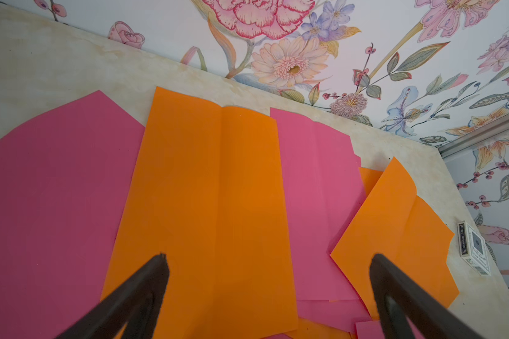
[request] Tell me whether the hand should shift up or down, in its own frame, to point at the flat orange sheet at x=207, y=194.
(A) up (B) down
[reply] (B)
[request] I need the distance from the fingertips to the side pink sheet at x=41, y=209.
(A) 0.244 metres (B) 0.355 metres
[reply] (A)
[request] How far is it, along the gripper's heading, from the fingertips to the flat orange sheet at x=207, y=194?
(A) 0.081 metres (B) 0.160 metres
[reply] (B)
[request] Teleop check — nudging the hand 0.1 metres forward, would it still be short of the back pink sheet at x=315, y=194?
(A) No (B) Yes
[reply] (B)
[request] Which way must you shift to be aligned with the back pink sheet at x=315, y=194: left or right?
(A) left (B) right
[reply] (B)
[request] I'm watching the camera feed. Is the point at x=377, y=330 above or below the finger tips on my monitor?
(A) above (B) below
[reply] (B)
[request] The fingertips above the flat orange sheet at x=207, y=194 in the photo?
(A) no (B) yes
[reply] (A)
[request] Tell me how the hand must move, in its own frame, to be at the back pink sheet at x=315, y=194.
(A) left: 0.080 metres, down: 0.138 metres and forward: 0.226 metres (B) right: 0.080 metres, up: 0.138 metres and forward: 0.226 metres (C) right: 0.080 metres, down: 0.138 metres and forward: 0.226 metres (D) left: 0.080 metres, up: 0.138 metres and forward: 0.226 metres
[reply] (C)
